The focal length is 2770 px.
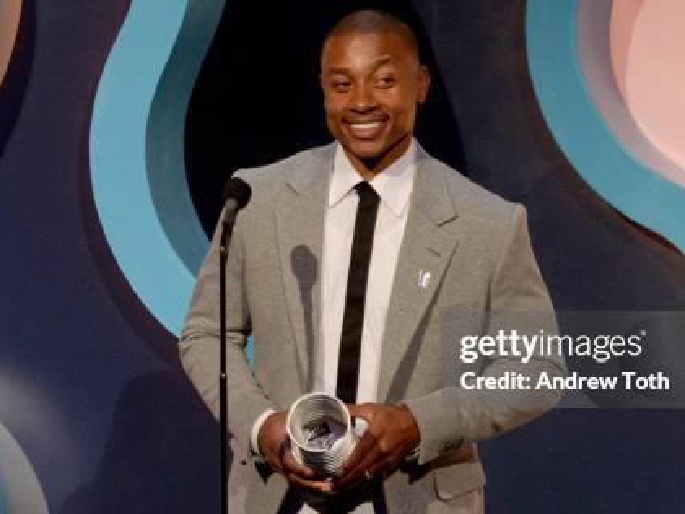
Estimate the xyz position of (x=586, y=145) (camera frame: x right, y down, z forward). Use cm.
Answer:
(67, -30, 757)

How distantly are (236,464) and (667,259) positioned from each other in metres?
2.28

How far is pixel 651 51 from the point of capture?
7652 mm

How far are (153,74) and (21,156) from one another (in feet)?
2.02

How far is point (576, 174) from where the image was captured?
25.7 feet

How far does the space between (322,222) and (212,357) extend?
41 cm

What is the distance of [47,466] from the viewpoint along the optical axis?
8020 mm

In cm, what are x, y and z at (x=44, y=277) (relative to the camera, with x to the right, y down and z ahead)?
(-87, 6, 807)

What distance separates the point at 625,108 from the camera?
25.1 feet

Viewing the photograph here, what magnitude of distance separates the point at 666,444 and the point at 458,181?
183 centimetres

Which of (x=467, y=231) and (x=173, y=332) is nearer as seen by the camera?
(x=467, y=231)

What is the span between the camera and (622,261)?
7.75 m

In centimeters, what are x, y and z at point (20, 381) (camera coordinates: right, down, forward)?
(-94, 36, 806)

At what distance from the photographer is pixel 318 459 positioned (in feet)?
16.9

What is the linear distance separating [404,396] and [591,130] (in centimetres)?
204

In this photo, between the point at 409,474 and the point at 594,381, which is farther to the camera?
the point at 594,381

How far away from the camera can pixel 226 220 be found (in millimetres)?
5321

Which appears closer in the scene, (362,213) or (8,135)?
(362,213)

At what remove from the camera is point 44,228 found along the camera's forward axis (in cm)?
808

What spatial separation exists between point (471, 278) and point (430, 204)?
234 mm

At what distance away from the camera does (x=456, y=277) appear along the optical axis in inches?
229
